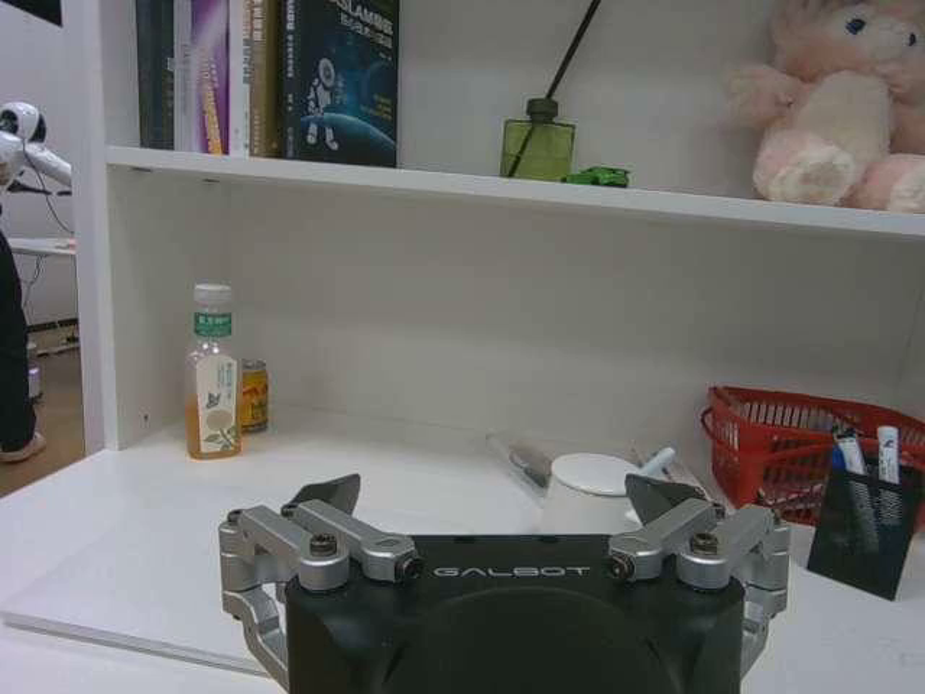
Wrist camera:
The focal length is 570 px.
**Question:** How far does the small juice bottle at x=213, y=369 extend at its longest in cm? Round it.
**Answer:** Approx. 20 cm

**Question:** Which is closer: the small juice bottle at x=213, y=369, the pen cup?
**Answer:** The pen cup

